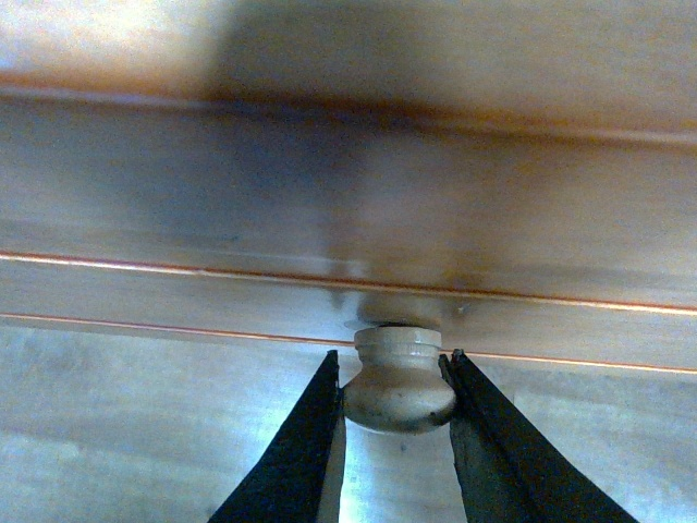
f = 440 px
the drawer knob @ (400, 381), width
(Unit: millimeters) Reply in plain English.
18 mm or so.
